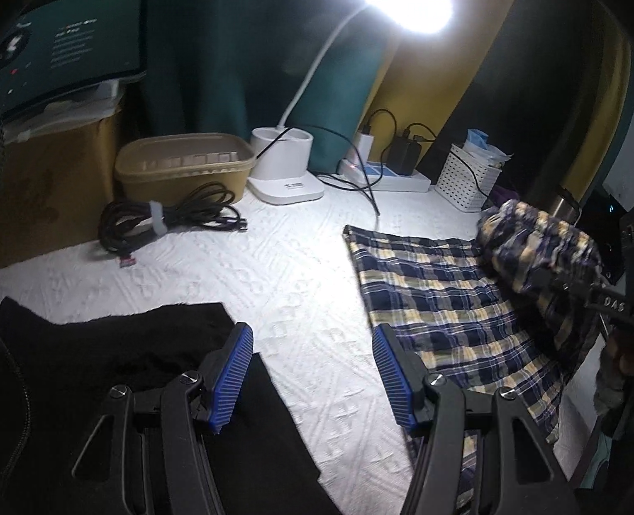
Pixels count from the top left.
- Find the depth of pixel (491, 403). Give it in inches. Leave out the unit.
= 2.4
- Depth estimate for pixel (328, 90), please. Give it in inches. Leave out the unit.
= 10.8
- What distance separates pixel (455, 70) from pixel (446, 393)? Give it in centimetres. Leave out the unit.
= 48.0
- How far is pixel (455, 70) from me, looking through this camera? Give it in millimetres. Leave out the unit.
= 301
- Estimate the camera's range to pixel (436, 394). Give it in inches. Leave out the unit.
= 2.6
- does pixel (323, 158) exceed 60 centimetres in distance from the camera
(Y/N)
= N
